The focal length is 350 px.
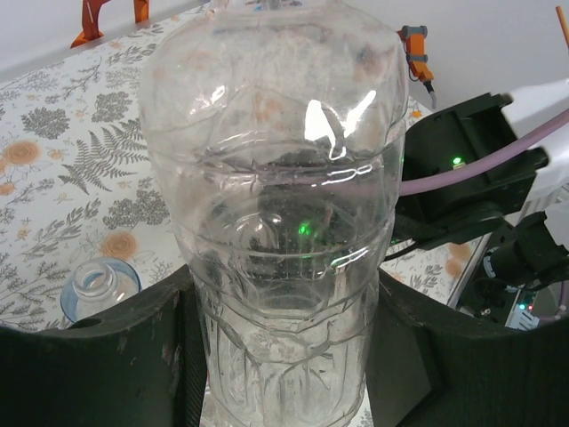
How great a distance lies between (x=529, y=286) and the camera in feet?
1.763

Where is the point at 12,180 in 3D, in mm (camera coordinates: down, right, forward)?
(-44, -347, 446)

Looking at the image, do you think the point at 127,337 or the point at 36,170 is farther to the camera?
the point at 36,170

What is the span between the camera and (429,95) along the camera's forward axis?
2.543 ft

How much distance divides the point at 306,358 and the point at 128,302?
49mm

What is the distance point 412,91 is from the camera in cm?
79.2

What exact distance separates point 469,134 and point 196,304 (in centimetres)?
19.9

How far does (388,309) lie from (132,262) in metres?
0.407

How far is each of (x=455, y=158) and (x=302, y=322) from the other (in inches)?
7.38

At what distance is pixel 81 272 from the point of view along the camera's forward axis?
270 millimetres

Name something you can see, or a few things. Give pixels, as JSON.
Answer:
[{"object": "bottle", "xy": [276, 222]}]

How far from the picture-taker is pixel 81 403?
2.17 inches

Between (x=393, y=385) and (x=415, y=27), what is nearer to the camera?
(x=393, y=385)

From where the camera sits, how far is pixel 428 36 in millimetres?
705

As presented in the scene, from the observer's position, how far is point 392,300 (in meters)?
0.090

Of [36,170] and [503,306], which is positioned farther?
[503,306]

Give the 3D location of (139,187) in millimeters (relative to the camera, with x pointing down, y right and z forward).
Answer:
(-38, -197, 483)

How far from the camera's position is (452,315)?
0.262 feet
